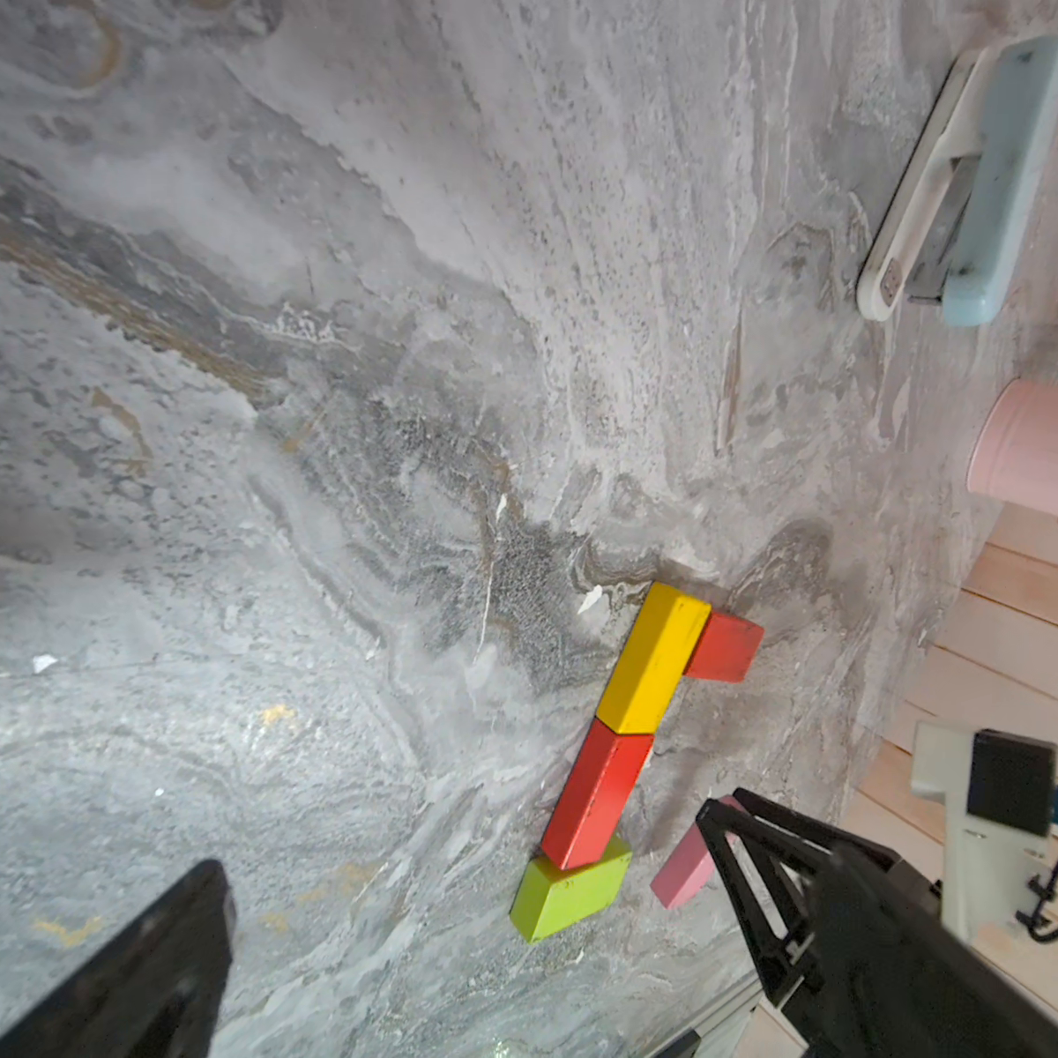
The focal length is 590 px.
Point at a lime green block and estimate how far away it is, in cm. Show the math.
Location: (561, 897)
Edge pixels: (510, 912), (630, 853)
Apparent span = sqrt((630 - 510)^2 + (912 - 853)^2) = 134 px
Actual span ≈ 6.2 cm
Distance = focal length * actual span / apparent span = 590 * 6.2 / 134 = 27.3 cm
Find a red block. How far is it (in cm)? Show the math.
Location: (614, 755)
Edge pixels: (563, 868), (622, 735)
Apparent span = sqrt((622 - 563)^2 + (868 - 735)^2) = 145 px
Actual span ≈ 5.9 cm
Distance = focal length * actual span / apparent span = 590 * 5.9 / 145 = 24.0 cm
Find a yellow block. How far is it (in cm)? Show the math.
Location: (637, 696)
Edge pixels: (621, 733), (682, 594)
Apparent span = sqrt((682 - 621)^2 + (733 - 594)^2) = 152 px
Actual span ≈ 5.9 cm
Distance = focal length * actual span / apparent span = 590 * 5.9 / 152 = 22.9 cm
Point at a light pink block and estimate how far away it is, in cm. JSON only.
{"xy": [690, 868], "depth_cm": 30.5}
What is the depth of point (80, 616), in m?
0.116
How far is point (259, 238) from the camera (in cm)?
11.2
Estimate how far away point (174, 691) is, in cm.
13.3
